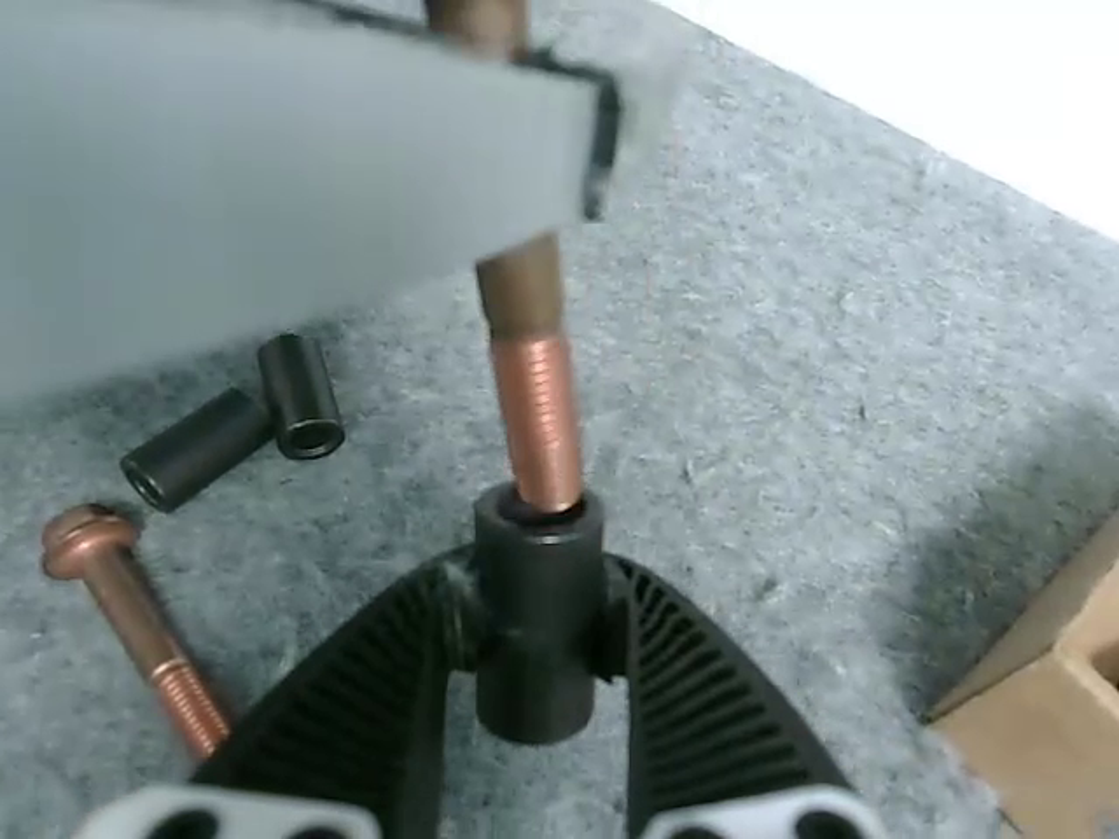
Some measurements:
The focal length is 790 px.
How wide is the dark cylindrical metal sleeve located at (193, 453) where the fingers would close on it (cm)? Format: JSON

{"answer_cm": 1.7}

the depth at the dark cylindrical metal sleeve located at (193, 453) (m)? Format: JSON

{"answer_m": 0.201}

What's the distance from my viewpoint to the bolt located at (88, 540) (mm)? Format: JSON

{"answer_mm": 180}

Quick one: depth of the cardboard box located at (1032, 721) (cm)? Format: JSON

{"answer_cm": 17.5}

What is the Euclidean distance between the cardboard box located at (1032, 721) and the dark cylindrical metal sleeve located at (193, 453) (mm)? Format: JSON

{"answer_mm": 208}

